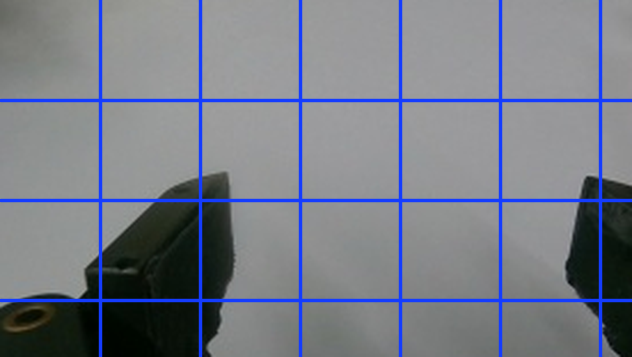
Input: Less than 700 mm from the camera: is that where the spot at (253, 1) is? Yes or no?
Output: yes
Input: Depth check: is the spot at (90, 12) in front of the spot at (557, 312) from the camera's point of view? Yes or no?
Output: no
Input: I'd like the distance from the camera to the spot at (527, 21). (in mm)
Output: 248 mm.
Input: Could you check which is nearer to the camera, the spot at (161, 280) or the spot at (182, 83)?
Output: Should be the spot at (161, 280).
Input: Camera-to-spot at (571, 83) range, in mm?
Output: About 217 mm from the camera.
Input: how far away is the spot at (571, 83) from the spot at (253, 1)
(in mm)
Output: Somewhere around 173 mm.
